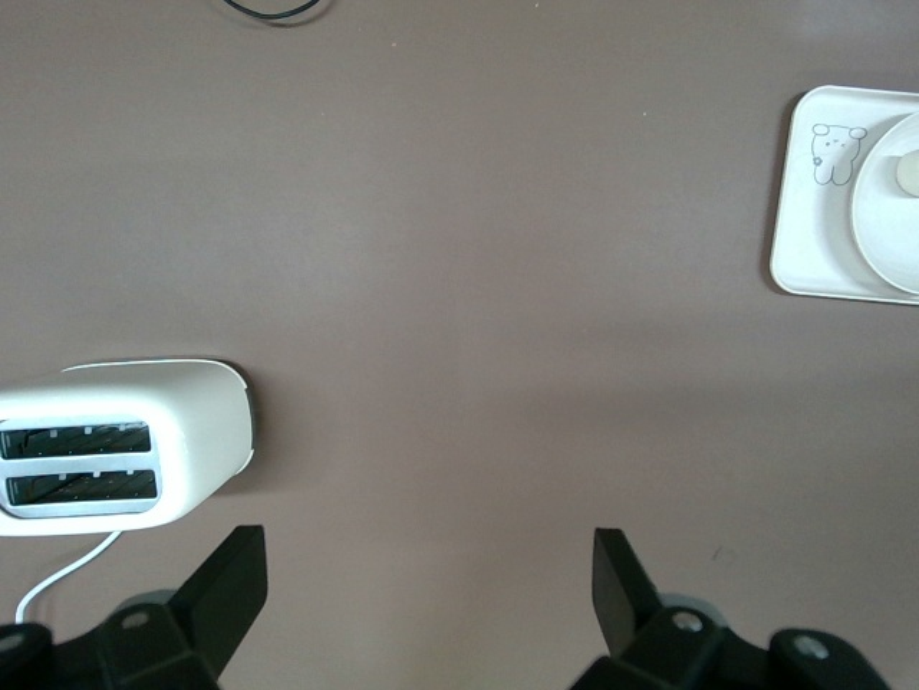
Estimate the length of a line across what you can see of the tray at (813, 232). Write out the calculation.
Physical span ≈ 22.2 cm
Edges: (843, 296), (862, 90)
Apparent span = √((862 − 843)² + (296 − 90)²) = 207 px
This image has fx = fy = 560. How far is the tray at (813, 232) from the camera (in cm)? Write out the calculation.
Distance from the camera = focal length × physical span / apparent span = 560 × 22.2 / 207 = 60.1 cm
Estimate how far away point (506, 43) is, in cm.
58.6
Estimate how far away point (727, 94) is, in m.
0.597
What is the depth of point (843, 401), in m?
0.641
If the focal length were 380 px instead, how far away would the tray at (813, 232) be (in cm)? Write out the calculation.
Distance from the camera = focal length × physical span / apparent span = 380 × 22.2 / 207 = 40.8 cm
